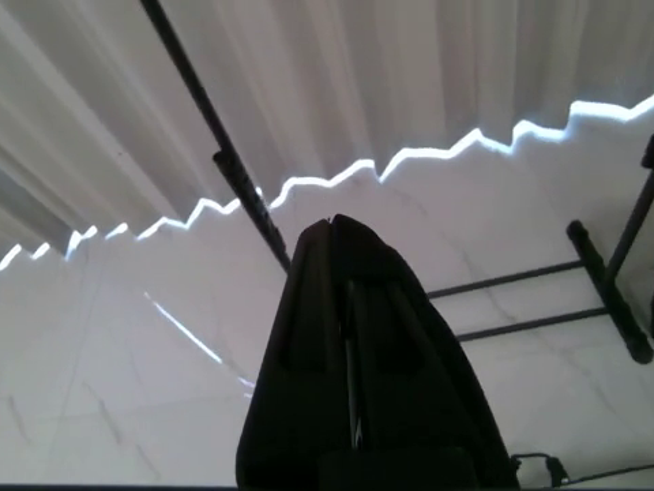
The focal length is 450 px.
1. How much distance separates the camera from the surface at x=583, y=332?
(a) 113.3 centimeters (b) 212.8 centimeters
a
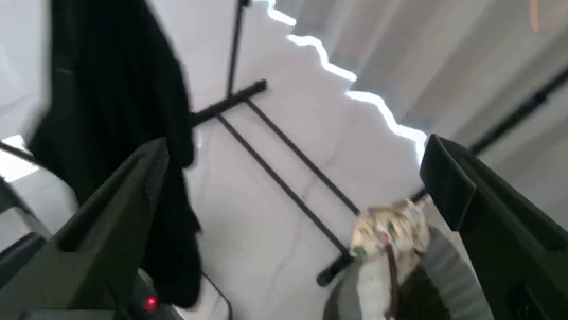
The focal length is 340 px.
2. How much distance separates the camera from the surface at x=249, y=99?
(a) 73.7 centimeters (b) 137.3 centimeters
b
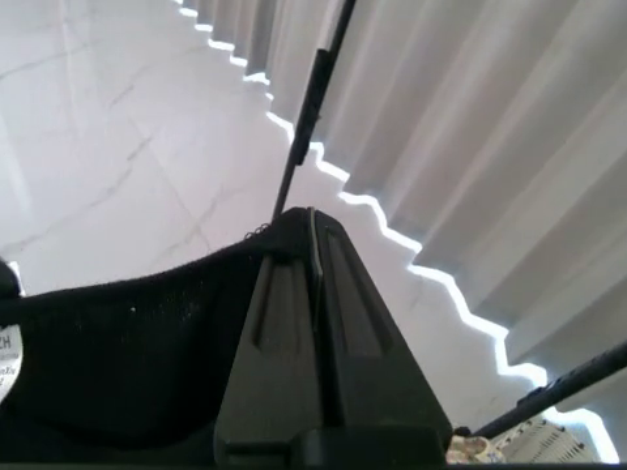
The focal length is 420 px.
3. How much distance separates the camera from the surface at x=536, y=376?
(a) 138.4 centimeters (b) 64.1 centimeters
a
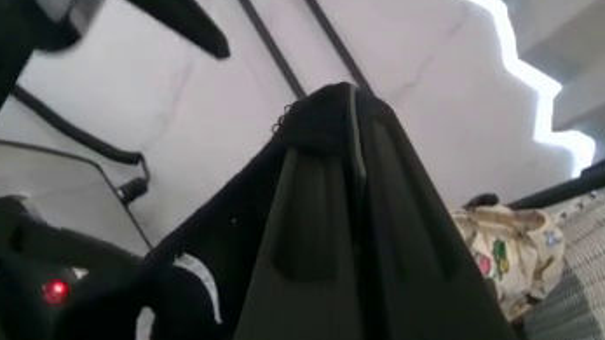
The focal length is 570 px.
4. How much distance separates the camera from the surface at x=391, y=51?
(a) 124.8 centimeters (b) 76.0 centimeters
a
